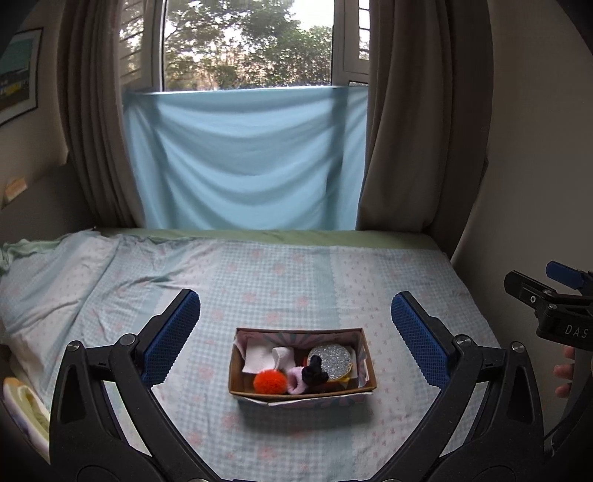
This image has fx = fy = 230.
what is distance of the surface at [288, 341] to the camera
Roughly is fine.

~0.53 meters

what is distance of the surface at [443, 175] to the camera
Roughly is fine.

~0.85 meters

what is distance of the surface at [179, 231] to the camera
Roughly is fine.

~0.98 meters

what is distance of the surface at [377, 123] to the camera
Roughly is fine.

~0.80 meters

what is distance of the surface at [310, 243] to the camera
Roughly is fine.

~0.94 meters

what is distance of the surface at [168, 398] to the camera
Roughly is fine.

~0.39 meters

